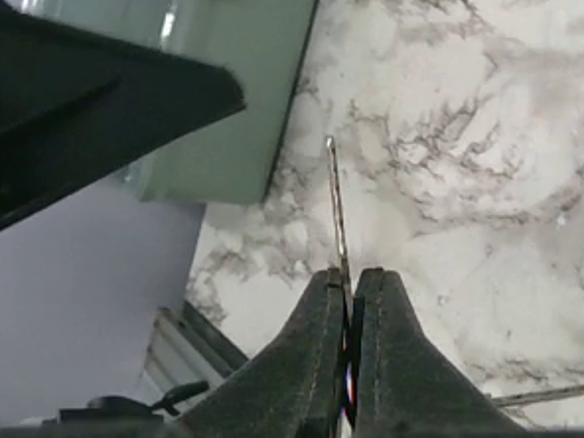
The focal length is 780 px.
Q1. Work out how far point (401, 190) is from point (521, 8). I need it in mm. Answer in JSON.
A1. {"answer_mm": 137}

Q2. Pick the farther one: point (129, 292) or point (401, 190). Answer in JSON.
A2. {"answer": "point (129, 292)"}

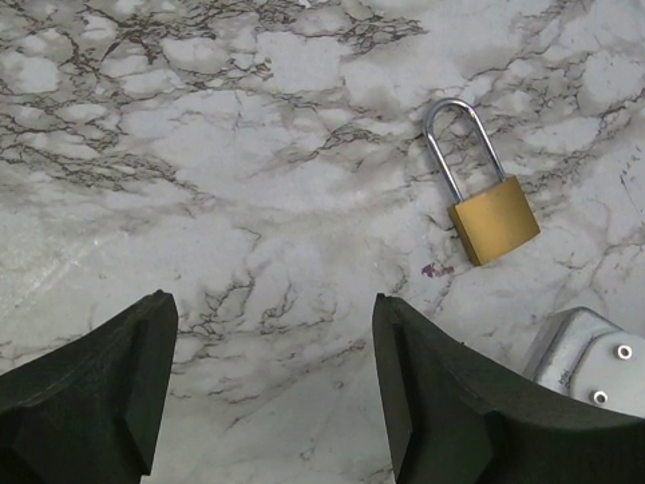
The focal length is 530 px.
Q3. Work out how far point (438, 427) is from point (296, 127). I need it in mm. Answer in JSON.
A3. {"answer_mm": 271}

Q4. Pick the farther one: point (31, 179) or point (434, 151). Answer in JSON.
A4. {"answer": "point (434, 151)"}

